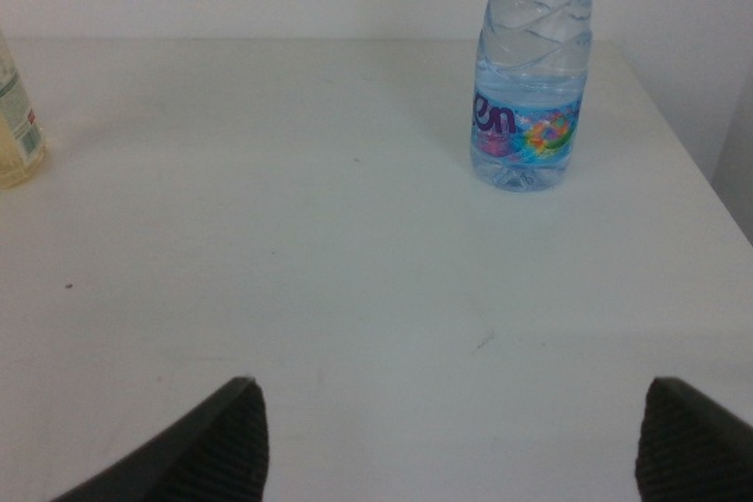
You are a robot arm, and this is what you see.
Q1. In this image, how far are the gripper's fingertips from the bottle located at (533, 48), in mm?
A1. about 269 millimetres

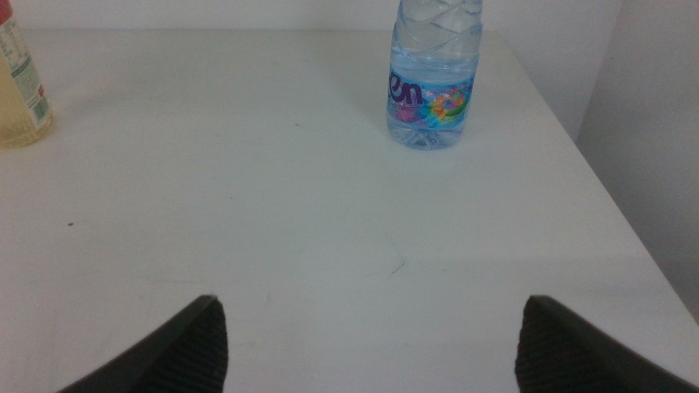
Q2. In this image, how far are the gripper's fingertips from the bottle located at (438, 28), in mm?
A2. about 269 millimetres

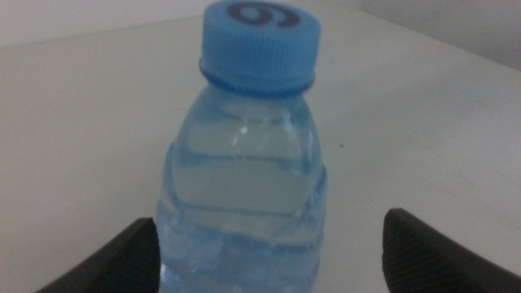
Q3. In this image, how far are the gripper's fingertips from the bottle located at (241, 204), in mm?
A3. about 153 millimetres

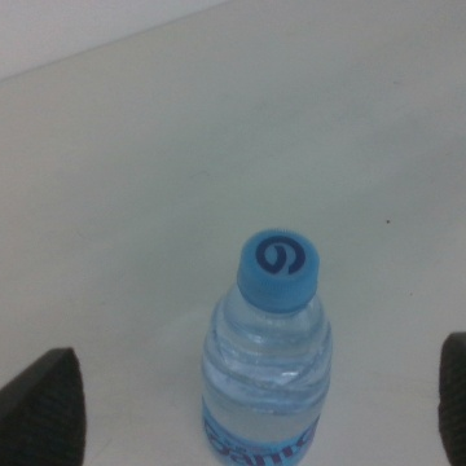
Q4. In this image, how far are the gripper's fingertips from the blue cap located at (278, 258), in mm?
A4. about 110 millimetres

